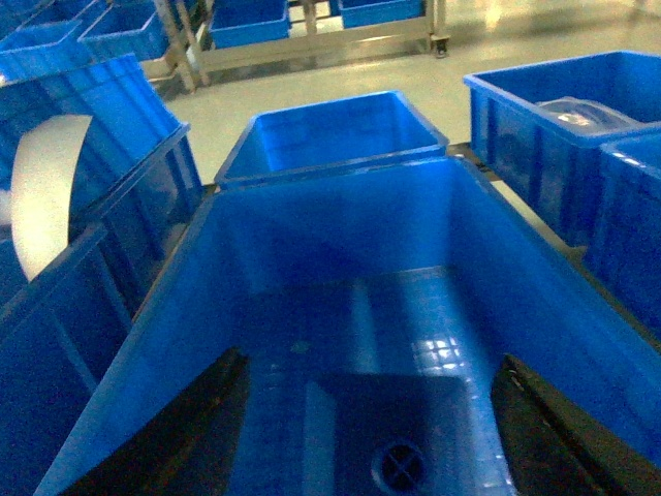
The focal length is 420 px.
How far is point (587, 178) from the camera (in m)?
0.509
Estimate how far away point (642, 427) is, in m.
0.220
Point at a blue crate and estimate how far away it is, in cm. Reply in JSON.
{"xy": [281, 138], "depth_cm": 90.7}
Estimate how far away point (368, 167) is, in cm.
53.2
